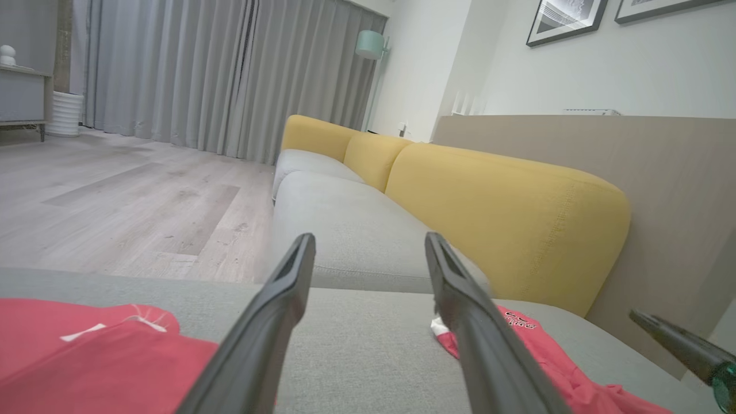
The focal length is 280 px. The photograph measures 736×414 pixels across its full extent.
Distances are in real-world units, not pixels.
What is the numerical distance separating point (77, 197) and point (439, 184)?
5.572 feet

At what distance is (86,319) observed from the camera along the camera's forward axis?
196mm

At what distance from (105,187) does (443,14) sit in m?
2.472

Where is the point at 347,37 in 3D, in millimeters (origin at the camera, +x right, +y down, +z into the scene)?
(-250, -2156, 3261)

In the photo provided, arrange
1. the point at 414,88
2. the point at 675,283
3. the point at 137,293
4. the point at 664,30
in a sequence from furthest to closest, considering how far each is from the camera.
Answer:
the point at 414,88
the point at 664,30
the point at 675,283
the point at 137,293

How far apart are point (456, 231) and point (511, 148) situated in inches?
21.76

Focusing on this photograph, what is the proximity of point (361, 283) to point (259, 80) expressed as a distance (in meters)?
3.303

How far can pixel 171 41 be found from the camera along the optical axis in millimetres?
2806

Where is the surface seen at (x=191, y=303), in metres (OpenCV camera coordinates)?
(-0.208, 0.097, 0.325)

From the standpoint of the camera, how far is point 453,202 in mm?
1058

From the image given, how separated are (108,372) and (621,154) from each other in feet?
3.879

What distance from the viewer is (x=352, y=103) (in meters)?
3.514

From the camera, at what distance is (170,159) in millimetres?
2406

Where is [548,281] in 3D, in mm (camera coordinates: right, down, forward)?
(471, 160, 726)

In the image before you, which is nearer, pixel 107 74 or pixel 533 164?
pixel 533 164

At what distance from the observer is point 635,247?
76.6cm

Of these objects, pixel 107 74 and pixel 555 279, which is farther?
pixel 107 74

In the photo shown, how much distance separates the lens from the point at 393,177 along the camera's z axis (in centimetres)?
163.2

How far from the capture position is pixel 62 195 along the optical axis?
49.76 inches

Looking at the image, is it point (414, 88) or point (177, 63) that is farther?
point (177, 63)

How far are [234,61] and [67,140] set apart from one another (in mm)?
1701

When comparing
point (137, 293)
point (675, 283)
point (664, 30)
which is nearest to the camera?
point (137, 293)

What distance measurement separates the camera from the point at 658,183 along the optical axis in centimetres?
73.9
